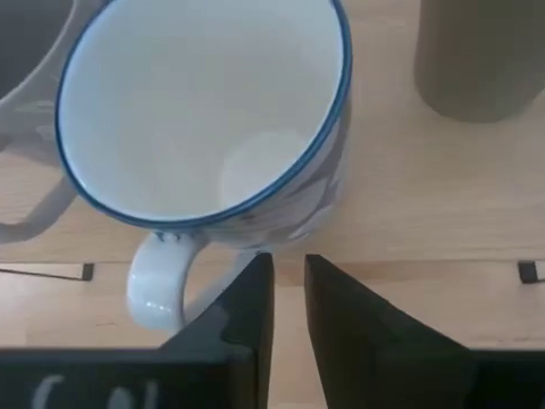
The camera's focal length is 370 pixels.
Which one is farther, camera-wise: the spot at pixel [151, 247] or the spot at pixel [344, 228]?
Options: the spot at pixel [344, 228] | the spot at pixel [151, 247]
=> the spot at pixel [344, 228]
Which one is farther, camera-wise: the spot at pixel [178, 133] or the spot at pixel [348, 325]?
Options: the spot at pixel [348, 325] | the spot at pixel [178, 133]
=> the spot at pixel [178, 133]
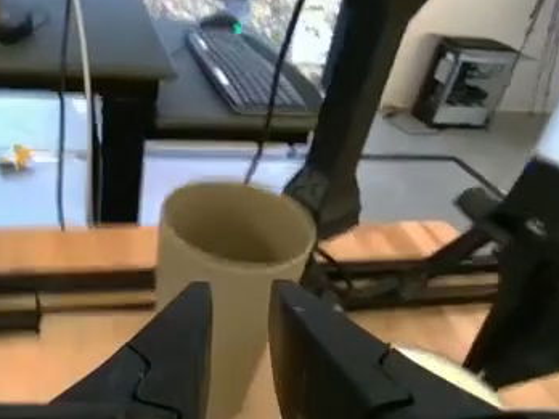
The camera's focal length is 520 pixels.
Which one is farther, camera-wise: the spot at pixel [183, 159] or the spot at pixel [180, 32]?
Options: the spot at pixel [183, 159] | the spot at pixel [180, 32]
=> the spot at pixel [183, 159]
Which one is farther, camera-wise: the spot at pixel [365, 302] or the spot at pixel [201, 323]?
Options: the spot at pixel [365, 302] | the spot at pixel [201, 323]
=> the spot at pixel [365, 302]
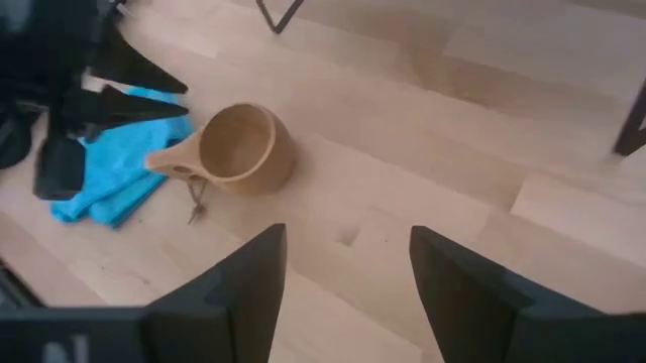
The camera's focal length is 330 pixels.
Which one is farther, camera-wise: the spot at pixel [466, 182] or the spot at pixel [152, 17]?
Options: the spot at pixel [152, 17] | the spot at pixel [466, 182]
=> the spot at pixel [152, 17]
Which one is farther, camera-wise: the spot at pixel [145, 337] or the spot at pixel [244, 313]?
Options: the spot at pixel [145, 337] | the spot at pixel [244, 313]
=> the spot at pixel [244, 313]
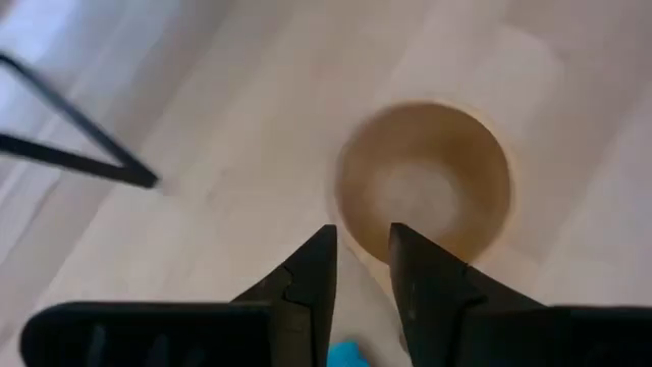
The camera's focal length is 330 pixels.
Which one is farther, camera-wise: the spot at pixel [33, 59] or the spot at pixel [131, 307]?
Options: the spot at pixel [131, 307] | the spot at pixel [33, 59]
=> the spot at pixel [33, 59]
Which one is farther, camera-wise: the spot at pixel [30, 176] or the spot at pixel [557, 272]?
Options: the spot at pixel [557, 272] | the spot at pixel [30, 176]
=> the spot at pixel [30, 176]
